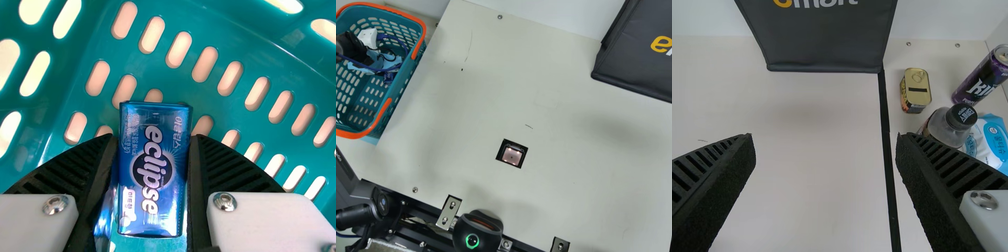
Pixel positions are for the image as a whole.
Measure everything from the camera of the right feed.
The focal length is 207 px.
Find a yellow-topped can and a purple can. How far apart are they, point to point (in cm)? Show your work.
Yellow-topped can: at (916, 88), depth ~ 47.2 cm
Purple can: at (982, 75), depth ~ 41.0 cm
Difference across the image ~ 11.4 cm
Depth difference = 47.2 - 41.0 = 6.2 cm
Straight-line distance = sqrt(difference across the image**2 + depth difference**2) = sqrt(11.4**2 + 6.2**2) = 13.0 cm
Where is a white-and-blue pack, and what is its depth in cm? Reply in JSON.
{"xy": [991, 142], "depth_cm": 41.4}
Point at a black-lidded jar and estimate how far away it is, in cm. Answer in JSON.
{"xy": [950, 125], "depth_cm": 31.6}
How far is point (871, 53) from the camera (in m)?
0.493
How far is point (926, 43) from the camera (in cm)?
59.4
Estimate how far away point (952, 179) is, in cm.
7.6
